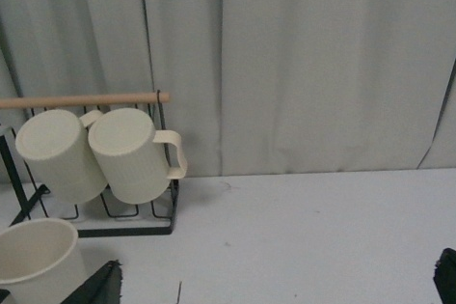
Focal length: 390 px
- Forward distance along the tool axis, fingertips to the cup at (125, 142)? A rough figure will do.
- 31cm
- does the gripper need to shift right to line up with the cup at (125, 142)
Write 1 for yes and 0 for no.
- 0
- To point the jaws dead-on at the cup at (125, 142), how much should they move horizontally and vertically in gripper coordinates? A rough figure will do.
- 13cm to the left / 11cm down
